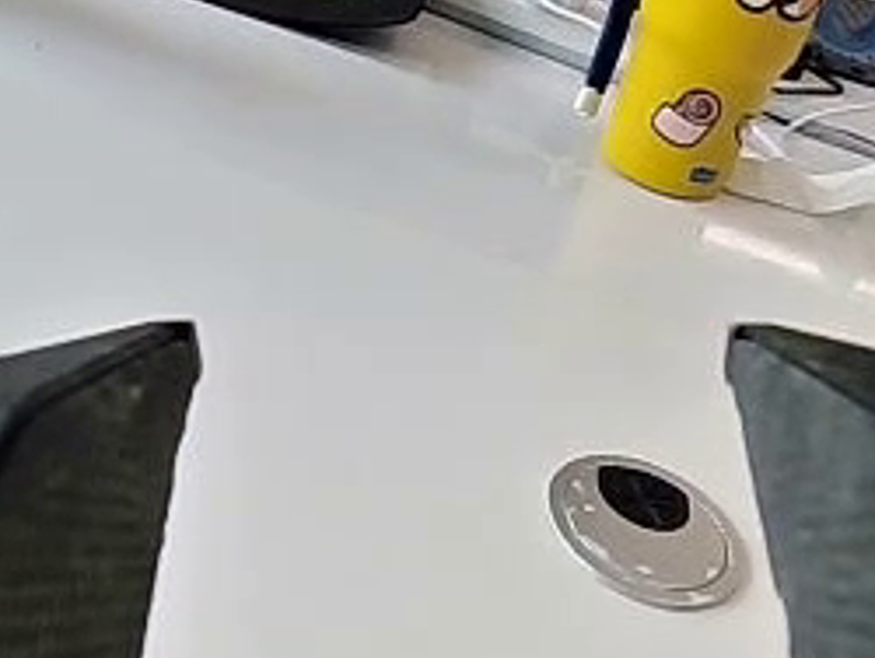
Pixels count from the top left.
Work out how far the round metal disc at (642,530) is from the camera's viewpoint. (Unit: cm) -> It's 29.7 cm away.
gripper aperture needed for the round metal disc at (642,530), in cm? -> Close to 5.6 cm.
